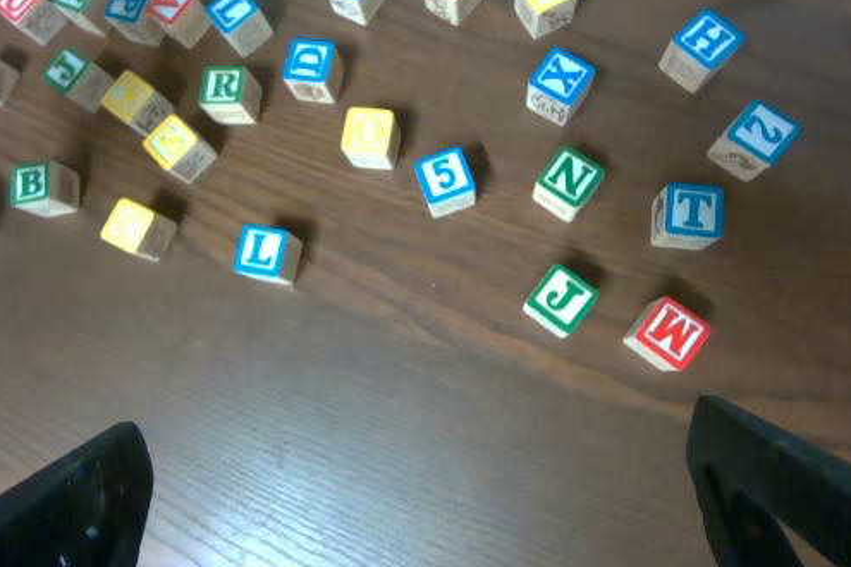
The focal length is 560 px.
**Question:** what in-plane offset gets the end effector aligned with the blue-framed cube seen at <563, 78> in the wrist cam view
(in mm) A rough figure will do.
**Answer:** 97mm right, 28mm up

**Question:** In the approach direction, what's the distance between the fingertips and the blue-framed cube seen at <563, 78> (mm)? A rough figure will do.
**Answer:** approximately 284mm

**Question:** How far forward is the yellow cube seen at <370, 131>, measured from the fingertips along where the gripper points (mm)? A rough figure will do.
**Answer:** approximately 282mm

**Question:** How far is the yellow cube seen at <370, 131> laterally from where the fingertips are (mm)? A rough figure will do.
**Answer:** 22mm left

**Question:** How close are the fingertips to the green-edged cube seen at <563, 299>, distance-wise (mm)? A rough figure will do.
**Answer:** approximately 237mm

